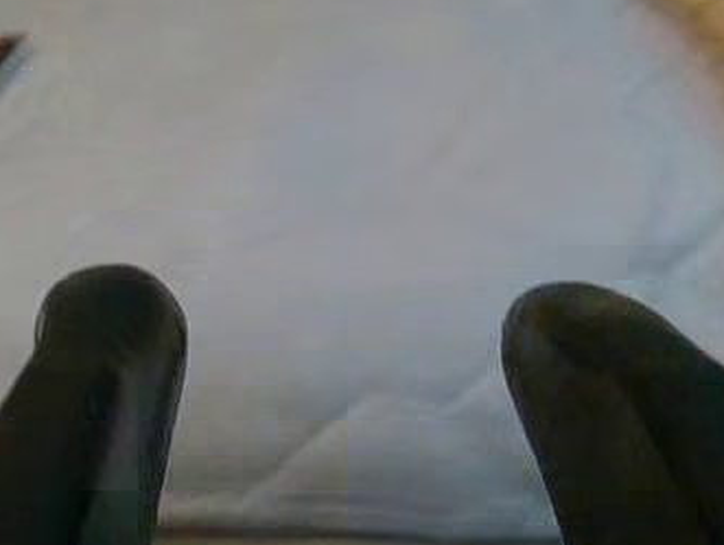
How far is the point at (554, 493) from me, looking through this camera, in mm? 99 mm
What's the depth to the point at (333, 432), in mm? 368 mm
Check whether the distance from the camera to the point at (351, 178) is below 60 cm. Yep
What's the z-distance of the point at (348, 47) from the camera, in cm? 57.8 cm
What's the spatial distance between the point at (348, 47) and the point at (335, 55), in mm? 15 mm
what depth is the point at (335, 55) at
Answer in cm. 56.8 cm
